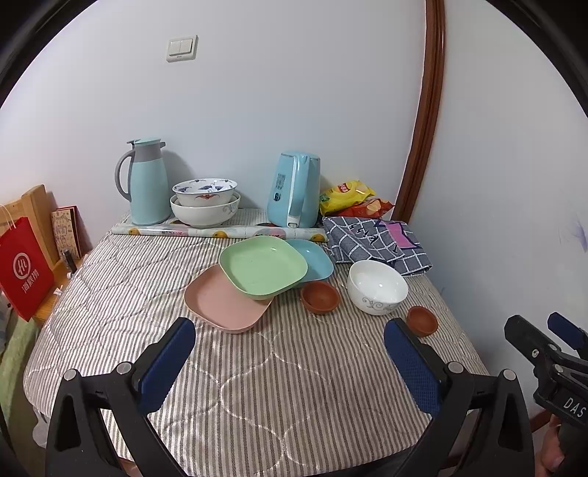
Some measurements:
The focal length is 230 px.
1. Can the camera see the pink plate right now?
Yes.
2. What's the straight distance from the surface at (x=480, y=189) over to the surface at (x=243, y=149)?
Approx. 70.0 centimetres.
